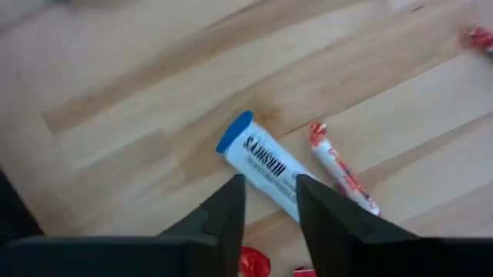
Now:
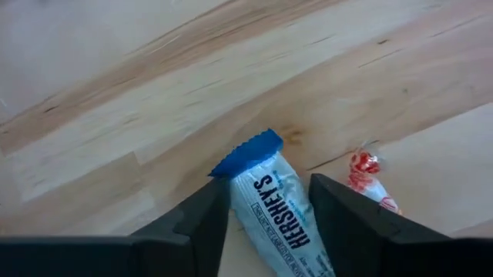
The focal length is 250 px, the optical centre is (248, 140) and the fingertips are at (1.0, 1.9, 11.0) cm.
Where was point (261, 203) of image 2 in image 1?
[251, 155]
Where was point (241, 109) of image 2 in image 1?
[235, 96]
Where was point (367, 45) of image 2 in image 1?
[319, 52]
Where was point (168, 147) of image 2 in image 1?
[186, 123]
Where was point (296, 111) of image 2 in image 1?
[273, 97]
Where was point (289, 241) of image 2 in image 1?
[273, 172]
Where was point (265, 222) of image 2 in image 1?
[256, 166]
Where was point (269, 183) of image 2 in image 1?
[252, 140]
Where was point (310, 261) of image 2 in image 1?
[289, 180]
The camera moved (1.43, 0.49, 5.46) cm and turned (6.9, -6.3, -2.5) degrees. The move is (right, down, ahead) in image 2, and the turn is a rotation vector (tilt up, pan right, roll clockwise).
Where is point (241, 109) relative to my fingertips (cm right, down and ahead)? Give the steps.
In image 1: (235, 96)
Lens distortion: small
With the camera's turn undone = (235, 96) rotated by (-6.9, 6.3, 2.5) degrees = (264, 127)
Parallax in x = 264 - 241 = 23 px
Pixels from centre = 264 - 248 = 16 px
Depth = (focal length · move right - pixels from centre · move ahead) / parallax = (250 · 1.43 - 16 · 5.46) / 23 = (357.5 - 87.36) / 23 = 270.14 / 23 = 11.7 cm
Right of the camera = (x - centre x) · depth / focal length = (241 - 248) · 11.7 / 250 = -0.3 cm
Down from the camera = (y - centre y) · depth / focal length = (109 - 140) · 11.7 / 250 = -1.5 cm
From the fingertips = (right, down, depth) - fingertips = (-0.3, -1.5, 11.7) - (1.0, 1.9, 11.0) = (-1.3, -3.4, 0.7) cm
If I closed now, would that point be between the fingertips? no
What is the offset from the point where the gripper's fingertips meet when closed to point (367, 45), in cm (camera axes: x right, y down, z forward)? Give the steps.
In image 1: (319, 52)
Lens distortion: small
With the camera's turn undone = (319, 52) rotated by (-6.9, 6.3, 2.5) degrees = (350, 86)
Parallax in y = 86 - 45 = 41 px
Pixels from centre = 86 - 140 = -54 px
Depth = (focal length · move down - pixels from centre · move ahead) / parallax = (250 · 0.49 - (-54) · 5.46) / 41 = (122.5 - (-294.84)) / 41 = 417.34 / 41 = 10.2 cm
Right of the camera = (x - centre x) · depth / focal length = (367 - 248) · 10.2 / 250 = 4.9 cm
Down from the camera = (y - centre y) · depth / focal length = (45 - 140) · 10.2 / 250 = -3.9 cm
From the fingertips = (right, down, depth) - fingertips = (4.9, -3.9, 10.2) - (1.0, 1.9, 11.0) = (3.9, -5.8, -0.8) cm
If I closed now, would that point be between the fingertips? no
